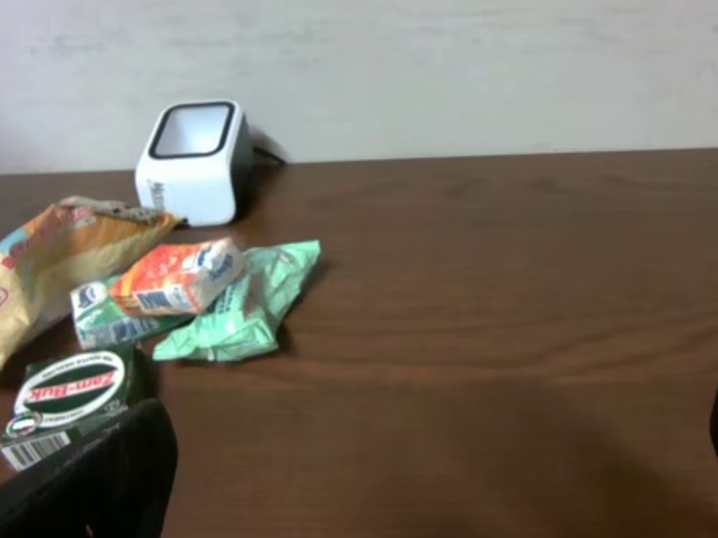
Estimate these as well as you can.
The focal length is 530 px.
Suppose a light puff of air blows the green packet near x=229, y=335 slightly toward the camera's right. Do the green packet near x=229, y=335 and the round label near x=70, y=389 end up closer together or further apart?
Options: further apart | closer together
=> further apart
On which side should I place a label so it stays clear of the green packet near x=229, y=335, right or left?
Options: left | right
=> right
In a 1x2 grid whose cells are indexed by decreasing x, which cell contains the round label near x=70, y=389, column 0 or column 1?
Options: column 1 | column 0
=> column 1
